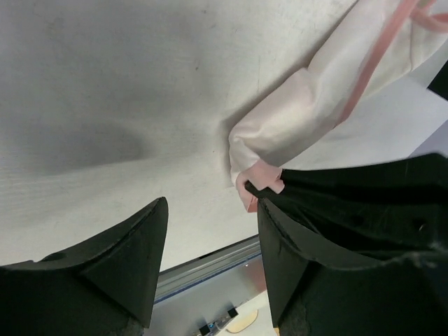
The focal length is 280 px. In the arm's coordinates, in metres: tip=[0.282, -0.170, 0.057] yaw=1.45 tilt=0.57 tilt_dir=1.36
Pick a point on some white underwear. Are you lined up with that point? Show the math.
White underwear: pixel (315, 91)
Spot straight below the gripper: (176, 148)
Error right in the image ≈ 0.096 m
Error up in the image ≈ 0.016 m
Image right, in the arm's axes = (cos(yaw), sin(yaw)) = (cos(1.45), sin(1.45)) = (0.121, 0.993)
Image up, in the arm's axes = (-sin(yaw), cos(yaw)) = (-0.993, 0.121)
Move = error right * image right + error up * image up = 0.096 * (0.121, 0.993) + 0.016 * (-0.993, 0.121) = (-0.004, 0.097) m
New position = tip + move = (0.282, -0.170) + (-0.004, 0.097) = (0.278, -0.073) m
Length of the move = sqrt((-0.004)^2 + 0.097^2) = 0.097 m
Lined up (within 0.02 m)? 0.097 >= 0.02, so no
